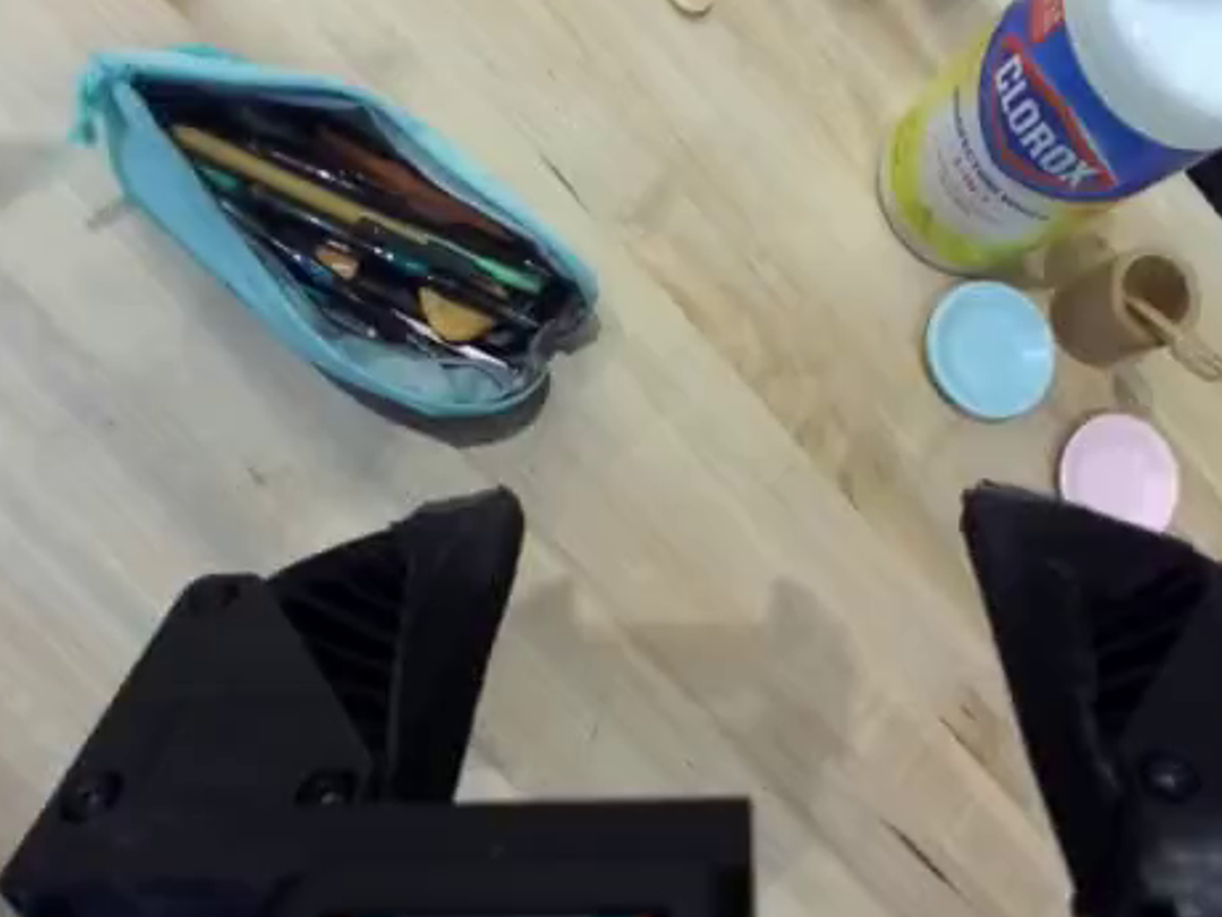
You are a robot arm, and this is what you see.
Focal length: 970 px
Not the length, the width: how wide is the blue lid located at (986, 333)?
Answer: 0.075 m
Please give distance of the teal bag located at (444, 389) from the blue lid located at (986, 333).
Answer: 0.305 m
Can you tell me whether the teal bag located at (444, 389) or the blue lid located at (986, 333) is closer to the camera?
Answer: the teal bag
